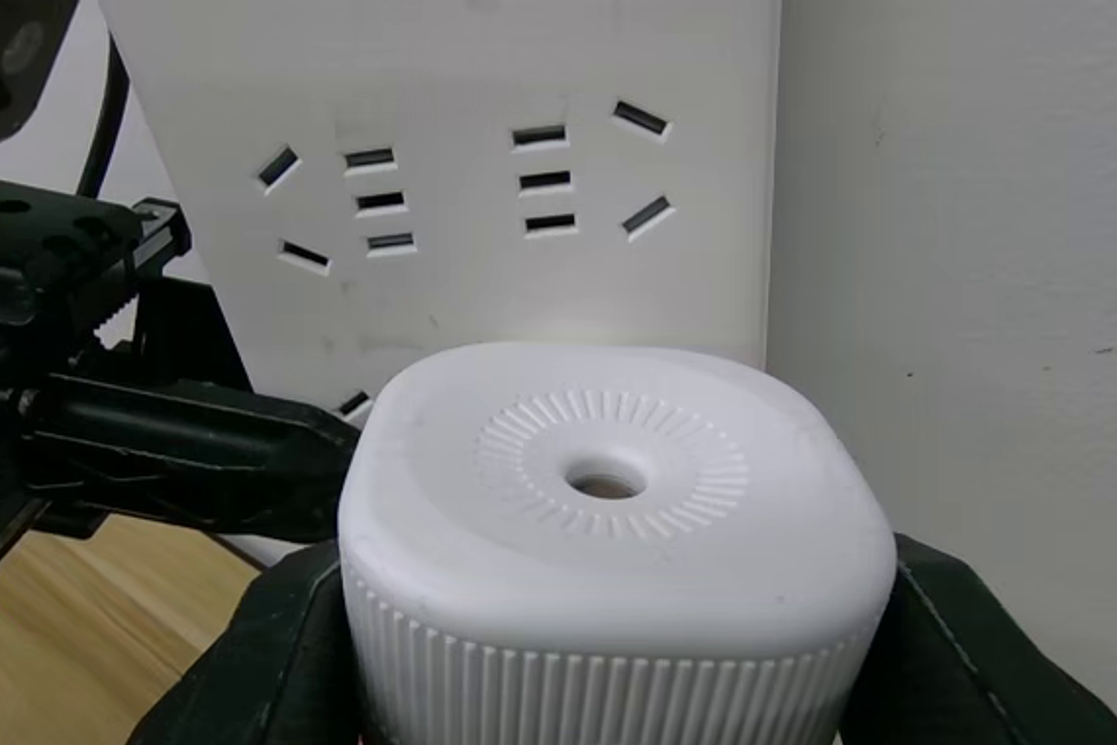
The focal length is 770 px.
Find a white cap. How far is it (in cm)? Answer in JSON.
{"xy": [616, 553], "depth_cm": 7.0}
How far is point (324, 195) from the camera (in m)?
0.104
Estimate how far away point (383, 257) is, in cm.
10.8
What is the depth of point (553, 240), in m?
0.105
